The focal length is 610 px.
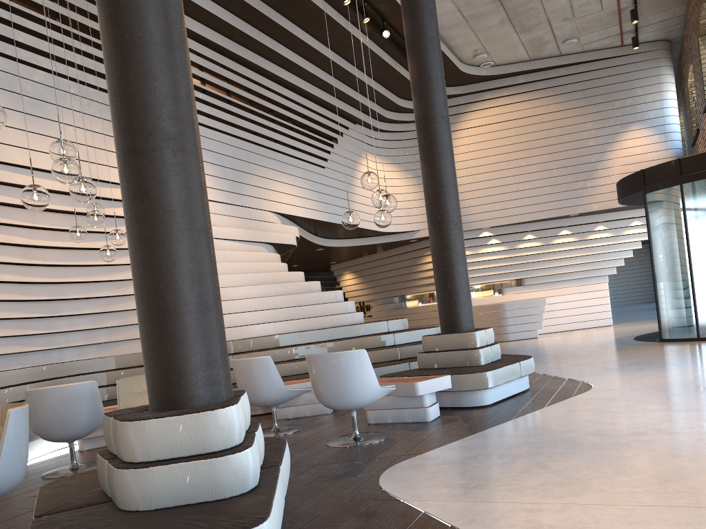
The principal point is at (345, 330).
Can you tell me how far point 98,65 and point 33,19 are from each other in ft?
2.52

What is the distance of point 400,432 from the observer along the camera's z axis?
5.12m

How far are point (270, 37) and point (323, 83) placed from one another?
186 centimetres

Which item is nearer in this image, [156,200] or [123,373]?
[156,200]

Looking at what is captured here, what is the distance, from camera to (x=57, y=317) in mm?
6958

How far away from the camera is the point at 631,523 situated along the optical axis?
2.56 metres

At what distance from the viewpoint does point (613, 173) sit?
1346 cm

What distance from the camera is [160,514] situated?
232cm

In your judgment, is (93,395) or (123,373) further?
(123,373)

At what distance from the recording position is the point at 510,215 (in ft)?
46.0

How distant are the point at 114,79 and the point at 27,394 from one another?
10.7 ft

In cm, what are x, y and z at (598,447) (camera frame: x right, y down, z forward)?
(160, 74, 384)

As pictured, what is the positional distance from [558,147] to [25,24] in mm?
11083

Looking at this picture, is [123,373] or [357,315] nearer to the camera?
[123,373]

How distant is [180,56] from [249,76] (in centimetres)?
772

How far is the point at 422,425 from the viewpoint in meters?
5.33

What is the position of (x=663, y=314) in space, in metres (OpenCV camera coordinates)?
(5.05, -0.25, 9.66)

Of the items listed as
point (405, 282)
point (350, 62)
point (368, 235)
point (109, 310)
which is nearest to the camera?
point (109, 310)

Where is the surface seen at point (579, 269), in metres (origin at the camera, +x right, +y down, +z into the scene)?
(5.76, -1.50, 15.00)

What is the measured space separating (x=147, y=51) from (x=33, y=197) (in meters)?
1.63

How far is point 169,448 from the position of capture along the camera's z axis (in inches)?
95.6

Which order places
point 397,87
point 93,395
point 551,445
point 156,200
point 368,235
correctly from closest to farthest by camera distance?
point 156,200, point 551,445, point 93,395, point 397,87, point 368,235

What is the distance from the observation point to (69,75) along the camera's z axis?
6.55 m
